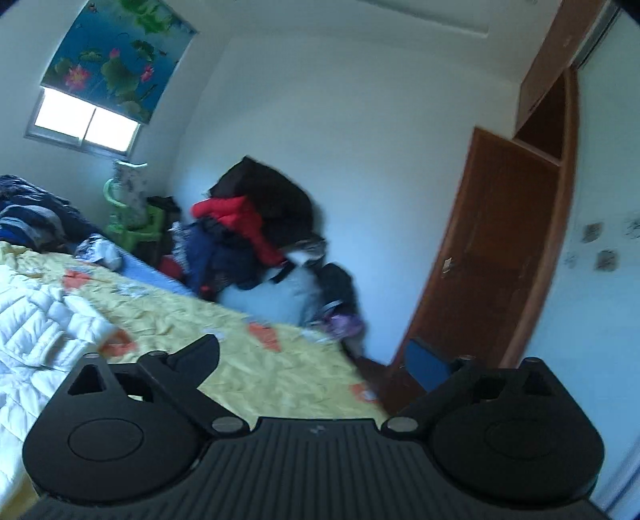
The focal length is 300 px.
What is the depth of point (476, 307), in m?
1.981
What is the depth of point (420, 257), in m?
2.088
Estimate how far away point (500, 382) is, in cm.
7.1
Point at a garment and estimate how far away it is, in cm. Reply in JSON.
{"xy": [285, 208], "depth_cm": 189.9}
